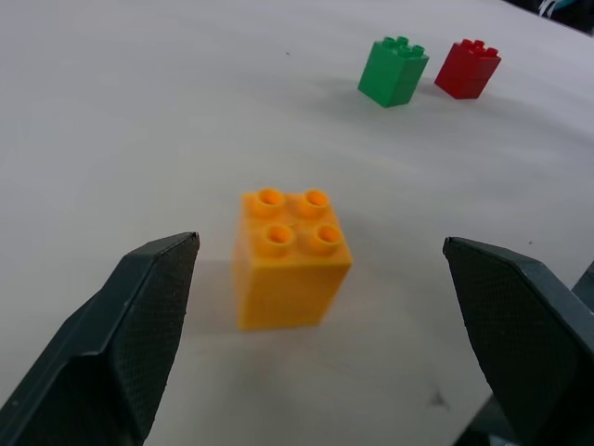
**Question:** Please tell me the depth of pixel (556, 340) as seen from the camera.
**Answer:** Roughly 6.1 centimetres.

**Question:** So how far away from us is pixel (120, 295) in this picture?
**Answer:** Looks like 6.4 centimetres.

**Question:** Pixel (430, 384) farther than pixel (561, 309) by?
**Answer:** Pixel (430, 384) sits 6.3 centimetres further back.

**Question:** Camera-wise, pixel (148, 392) or pixel (274, 196), which is closer?
**Answer:** Should be pixel (148, 392).

**Question:** Measure the straight-line distance from pixel (148, 392) to pixel (556, 340).
**Answer:** About 7.3 centimetres.

**Question:** In this picture, how far from the camera is pixel (429, 388)?
**Answer:** The depth is 12.5 centimetres.

